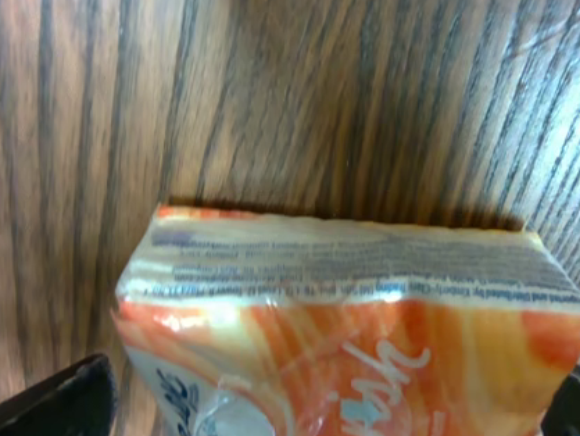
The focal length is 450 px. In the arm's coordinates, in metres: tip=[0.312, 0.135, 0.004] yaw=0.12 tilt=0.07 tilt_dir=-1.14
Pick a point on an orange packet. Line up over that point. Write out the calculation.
Orange packet: at (357, 343)
Where the gripper would land: (323, 339)
Gap right in the image ≈ 0.004 m
Gap up in the image ≈ 0.029 m
Image right, in the arm's axes = (cos(yaw), sin(yaw)) = (cos(0.12), sin(0.12)) = (0.993, 0.120)
Image up, in the arm's axes = (-sin(yaw), cos(yaw)) = (-0.120, 0.993)
Move = gap right · image right + gap up · image up = 0.004 · (0.993, 0.120) + 0.029 · (-0.120, 0.993) = (0.000, 0.029) m
Goal = tip + move = (0.312, 0.135) + (0.000, 0.029) = (0.312, 0.164) m
Distance to move = √(0.000² + 0.029²) = 0.029 m
Lined up before the move (within 0.02 m)? 0.029 ≥ 0.02, so no
